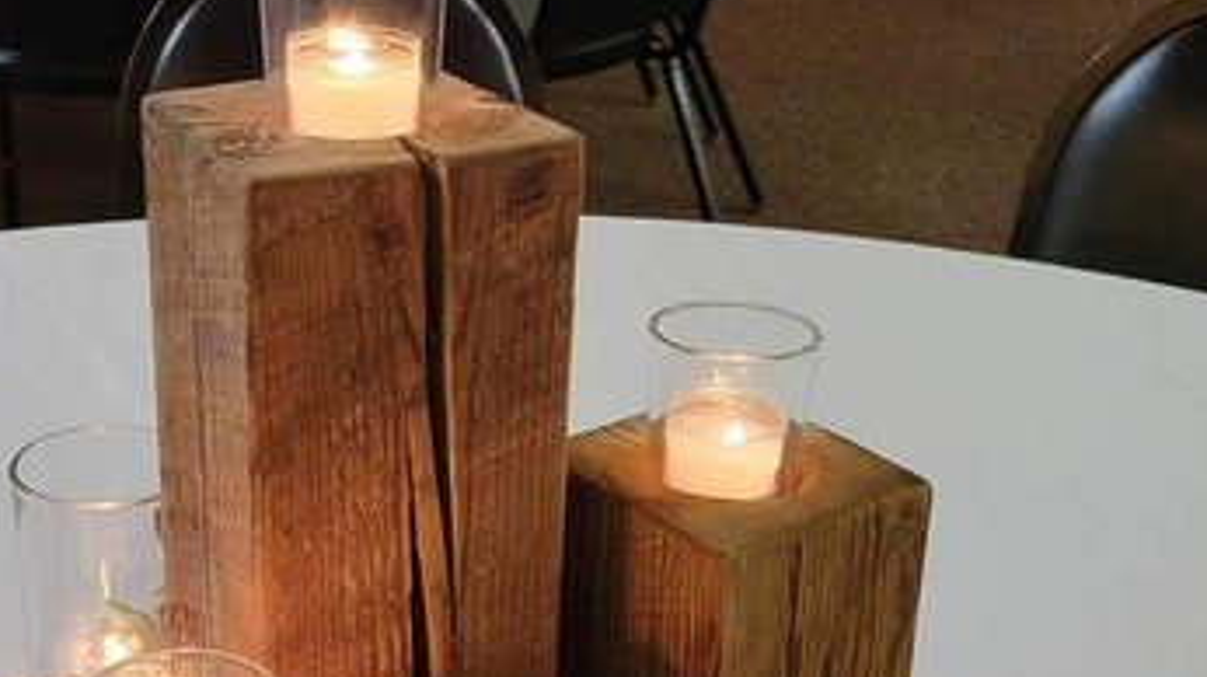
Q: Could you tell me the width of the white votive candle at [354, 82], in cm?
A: That'd be about 3.9 centimeters.
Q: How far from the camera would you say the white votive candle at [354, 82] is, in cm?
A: Around 90.1 centimeters.
